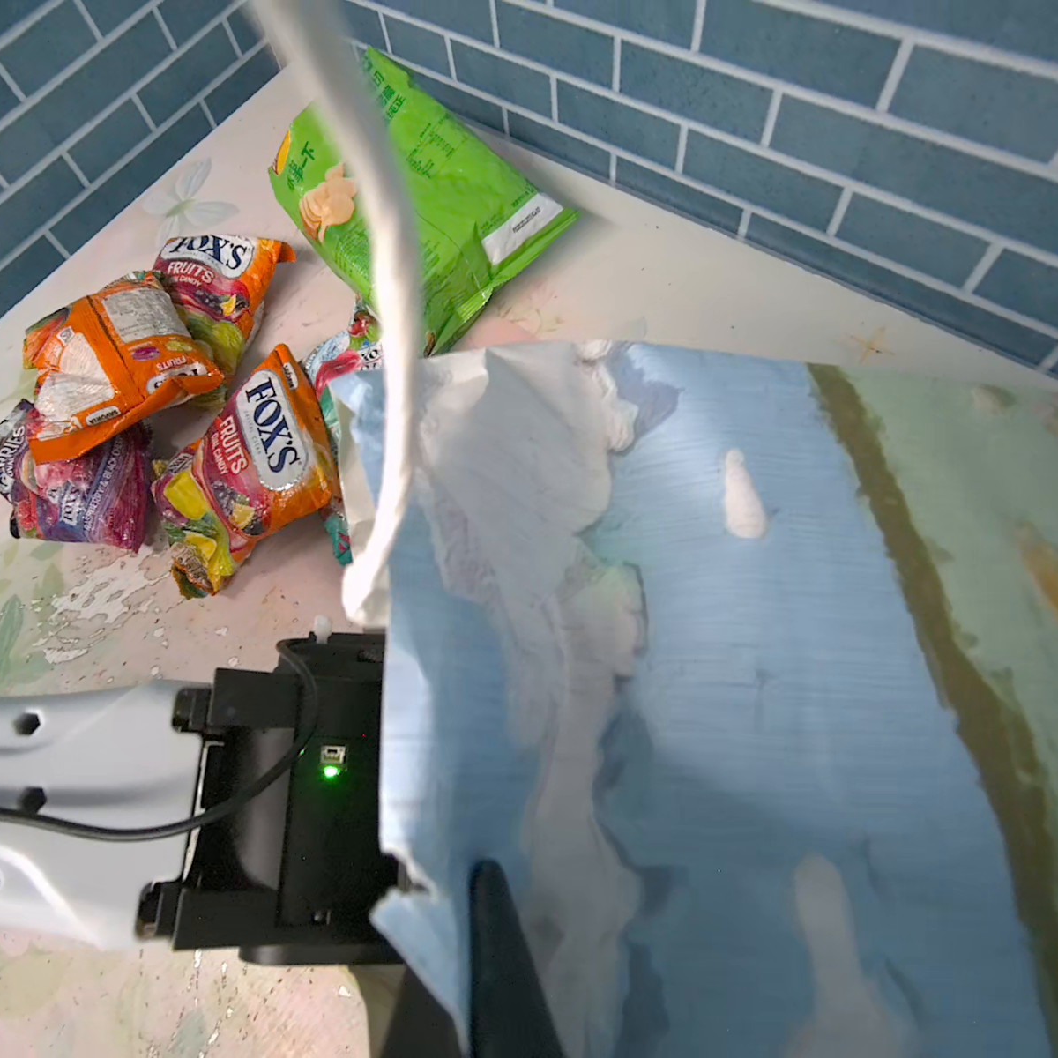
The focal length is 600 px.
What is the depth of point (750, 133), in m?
0.406
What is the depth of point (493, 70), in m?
0.515
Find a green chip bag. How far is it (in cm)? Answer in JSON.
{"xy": [488, 218], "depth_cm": 41.5}
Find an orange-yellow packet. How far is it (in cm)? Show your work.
Pixel: (119, 361)
Edges: (33, 399), (184, 325)
Span in the image = sqrt((184 - 33)^2 + (399 - 325)^2) = 168 px
Actual span ≈ 11.6 cm
Depth = focal length * actual span / span in the image = 600 * 11.6 / 168 = 41.4 cm
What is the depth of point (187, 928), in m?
0.135
